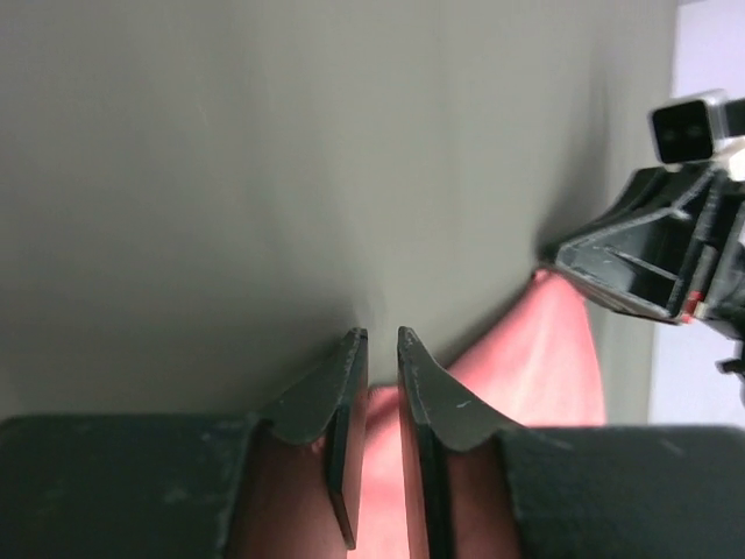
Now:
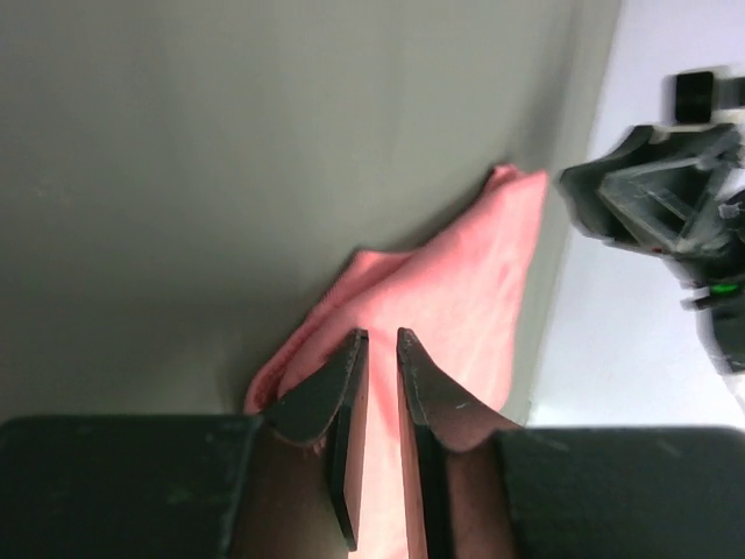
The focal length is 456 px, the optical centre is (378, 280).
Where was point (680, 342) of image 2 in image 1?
out of view
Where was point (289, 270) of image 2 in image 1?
hidden
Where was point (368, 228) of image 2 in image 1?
hidden
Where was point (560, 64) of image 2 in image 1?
[593, 117]
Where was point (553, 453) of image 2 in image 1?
on the gripper
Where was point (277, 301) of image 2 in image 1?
hidden
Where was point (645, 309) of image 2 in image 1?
out of view
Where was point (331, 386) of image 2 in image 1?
on the gripper
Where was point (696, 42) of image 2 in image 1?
out of view
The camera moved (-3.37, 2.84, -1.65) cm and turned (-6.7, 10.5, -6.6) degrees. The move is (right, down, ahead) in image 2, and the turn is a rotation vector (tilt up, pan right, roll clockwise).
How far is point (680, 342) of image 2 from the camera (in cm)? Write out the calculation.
In image 1: out of view, so can't triangulate
Depth by eye ~ 72.2 cm
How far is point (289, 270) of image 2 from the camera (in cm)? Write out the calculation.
In image 1: hidden, so can't triangulate
Depth by eye ~ 13.8 cm
